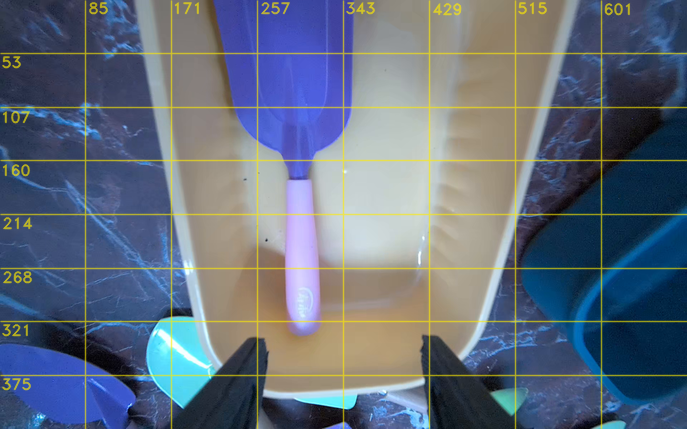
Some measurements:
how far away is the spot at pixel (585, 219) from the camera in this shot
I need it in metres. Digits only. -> 0.176
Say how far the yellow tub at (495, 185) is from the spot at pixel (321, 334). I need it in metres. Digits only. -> 0.147
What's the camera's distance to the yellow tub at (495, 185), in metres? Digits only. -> 0.134
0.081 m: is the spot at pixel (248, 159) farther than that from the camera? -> Yes
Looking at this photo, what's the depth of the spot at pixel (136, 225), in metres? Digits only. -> 0.169
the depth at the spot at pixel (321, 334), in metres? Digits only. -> 0.178
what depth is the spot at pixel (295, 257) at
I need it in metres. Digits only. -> 0.159
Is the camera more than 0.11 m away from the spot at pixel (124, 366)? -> Yes
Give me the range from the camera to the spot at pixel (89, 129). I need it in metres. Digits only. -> 0.148
